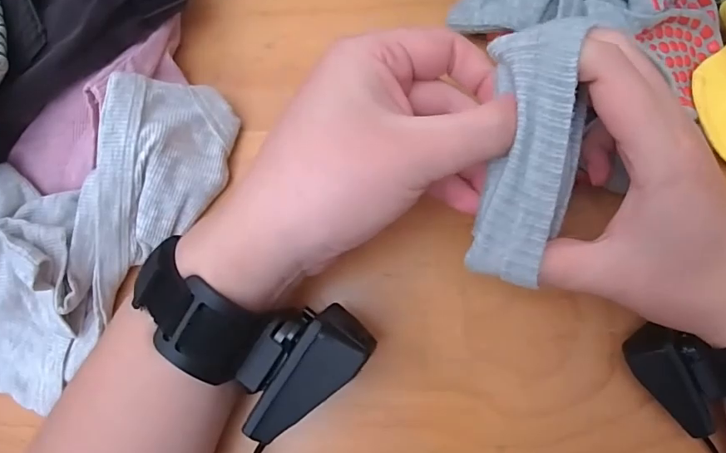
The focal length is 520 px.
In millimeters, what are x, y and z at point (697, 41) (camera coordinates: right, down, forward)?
(200, -124, 256)

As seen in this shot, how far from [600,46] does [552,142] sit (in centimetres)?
4.2

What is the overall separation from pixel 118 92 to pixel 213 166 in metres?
0.065

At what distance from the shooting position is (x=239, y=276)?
0.611ft

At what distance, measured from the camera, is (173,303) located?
185mm

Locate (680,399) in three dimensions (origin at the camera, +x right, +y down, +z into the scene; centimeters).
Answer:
(16.1, 8.7, 21.5)

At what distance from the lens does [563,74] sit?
6.85 inches

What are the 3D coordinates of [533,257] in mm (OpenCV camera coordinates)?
(69, 12, 199)

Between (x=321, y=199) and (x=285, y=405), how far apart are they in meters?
0.091

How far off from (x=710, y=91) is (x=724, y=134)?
0.090 ft

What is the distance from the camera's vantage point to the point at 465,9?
26.2 cm

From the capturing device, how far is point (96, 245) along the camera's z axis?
0.238m

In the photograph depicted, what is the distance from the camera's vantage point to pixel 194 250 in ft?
0.621

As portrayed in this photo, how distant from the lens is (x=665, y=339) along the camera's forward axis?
212 millimetres

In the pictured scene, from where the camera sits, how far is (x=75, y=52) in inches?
9.08

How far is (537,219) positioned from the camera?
193 millimetres
